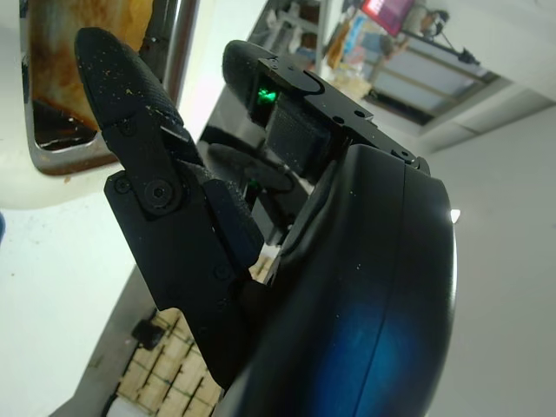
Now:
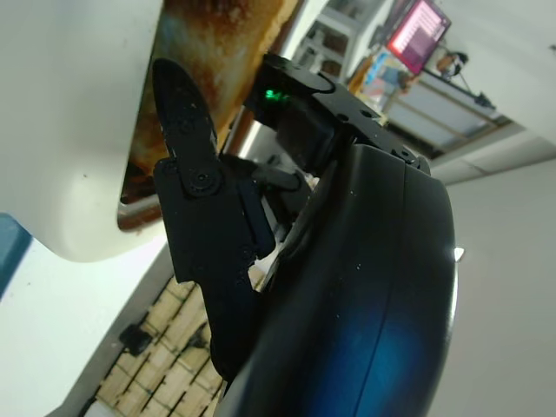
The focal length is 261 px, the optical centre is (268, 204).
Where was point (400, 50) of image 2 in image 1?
[375, 12]
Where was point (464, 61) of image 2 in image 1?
[445, 19]
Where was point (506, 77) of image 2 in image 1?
[490, 32]
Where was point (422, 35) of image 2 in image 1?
out of view
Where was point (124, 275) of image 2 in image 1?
[110, 264]
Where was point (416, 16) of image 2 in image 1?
out of view
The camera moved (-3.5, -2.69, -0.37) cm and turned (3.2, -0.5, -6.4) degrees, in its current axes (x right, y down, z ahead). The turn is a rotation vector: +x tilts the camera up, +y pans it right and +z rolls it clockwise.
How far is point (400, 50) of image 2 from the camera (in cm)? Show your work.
Same point in image 1: (375, 12)
Lens distortion: small
With the camera's turn undone = (375, 12) rotated by (-3.2, 0.5, 6.4) degrees = (393, 45)
Disparity in x = 393 - 400 = -7 px, too small to triangulate
Estimated depth: about 146.1 cm
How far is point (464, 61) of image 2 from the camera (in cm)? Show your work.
Same point in image 1: (445, 19)
Lens distortion: small
With the camera's turn undone = (445, 19) rotated by (-3.2, 0.5, 6.4) degrees = (460, 59)
Disparity in x = 460 - 464 = -4 px, too small to triangulate
Estimated depth: about 309.6 cm
